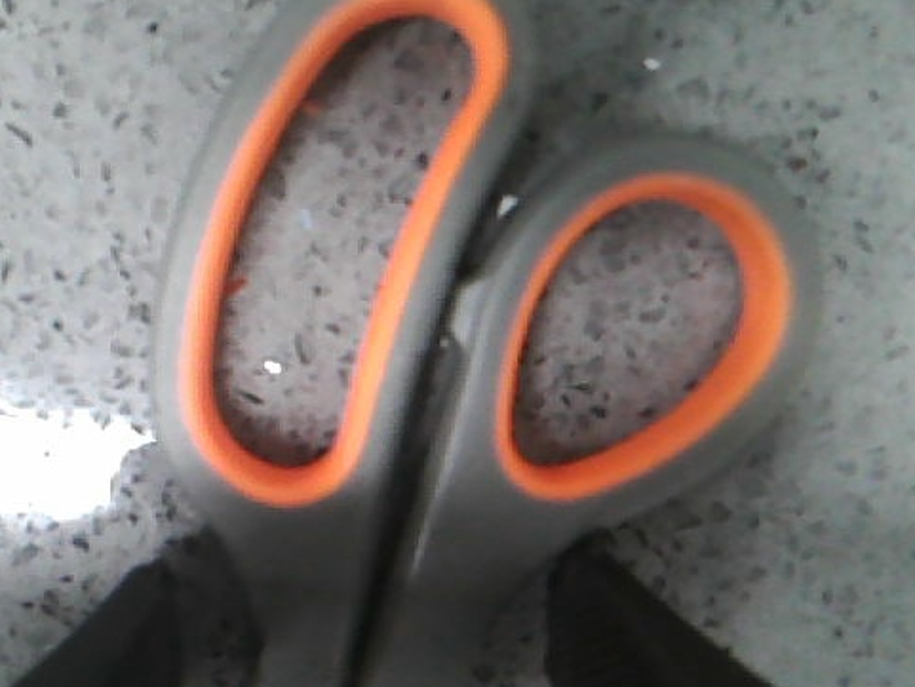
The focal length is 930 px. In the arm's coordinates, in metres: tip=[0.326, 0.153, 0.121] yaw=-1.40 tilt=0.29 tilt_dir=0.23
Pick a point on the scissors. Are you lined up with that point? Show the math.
Scissors: pixel (373, 596)
Spot straight below the gripper: (376, 624)
Error right in the picture ≈ 0.000 m
Error up in the picture ≈ 0.003 m
Picture right, in the arm's axes = (cos(yaw), sin(yaw)) = (cos(-1.40), sin(-1.40)) = (0.170, -0.985)
Picture up, in the arm's axes = (-sin(yaw), cos(yaw)) = (0.985, 0.170)
Move = error right × picture right + error up × picture up = 0.000 × (0.170, -0.985) + 0.003 × (0.985, 0.170) = (0.003, 0.001) m
New position = tip + move = (0.326, 0.153) + (0.003, 0.001) = (0.329, 0.154) m
Distance to move = √(0.003² + 0.001²) = 0.003 m
Lined up (within 0.02 m)? 0.003 < 0.02, so yes
